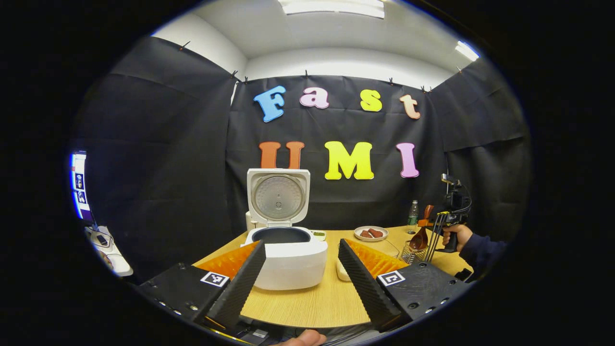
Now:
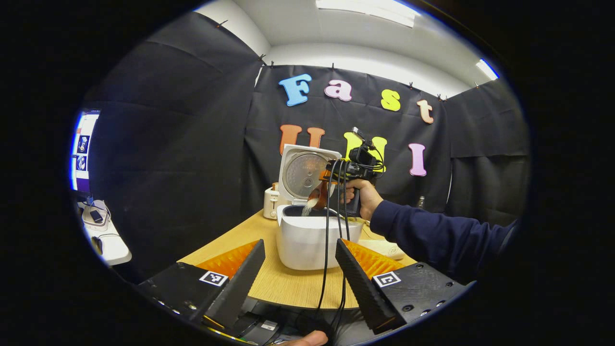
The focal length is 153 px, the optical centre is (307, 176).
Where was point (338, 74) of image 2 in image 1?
[312, 81]
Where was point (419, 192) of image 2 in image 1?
[413, 195]
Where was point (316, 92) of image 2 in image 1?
[292, 104]
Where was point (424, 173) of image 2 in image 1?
[416, 173]
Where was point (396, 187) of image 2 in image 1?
[388, 193]
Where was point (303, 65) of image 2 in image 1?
[276, 77]
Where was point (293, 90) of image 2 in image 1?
[268, 104]
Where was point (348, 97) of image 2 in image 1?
[325, 104]
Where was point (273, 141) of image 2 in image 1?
[253, 161]
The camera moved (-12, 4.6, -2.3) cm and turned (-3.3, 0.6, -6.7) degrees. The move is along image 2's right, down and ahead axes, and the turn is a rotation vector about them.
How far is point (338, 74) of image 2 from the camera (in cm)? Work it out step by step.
Match in image 1: (312, 81)
Lens distortion: too large to triangulate
Estimated depth ≈ 97.4 cm
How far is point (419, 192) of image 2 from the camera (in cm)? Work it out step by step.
Match in image 1: (413, 195)
Lens distortion: too large to triangulate
Estimated depth ≈ 94.1 cm
